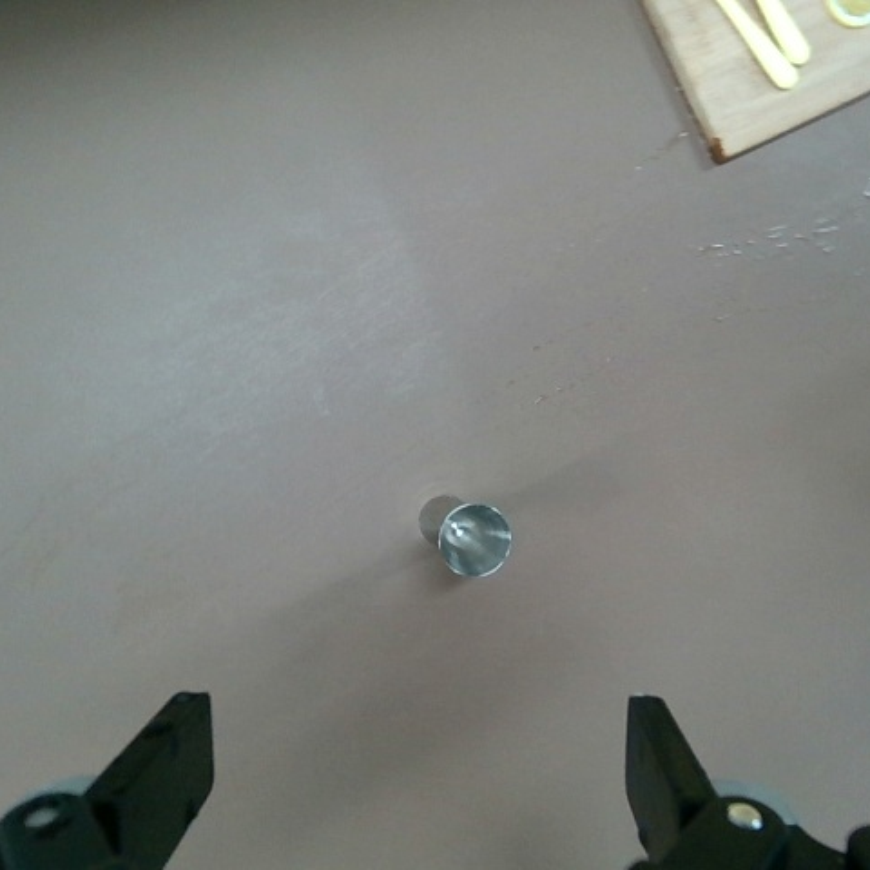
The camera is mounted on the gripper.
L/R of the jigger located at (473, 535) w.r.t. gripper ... Right
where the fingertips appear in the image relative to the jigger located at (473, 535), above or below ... Below
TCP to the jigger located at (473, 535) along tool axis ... 290 millimeters
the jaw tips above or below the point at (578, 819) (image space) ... Above
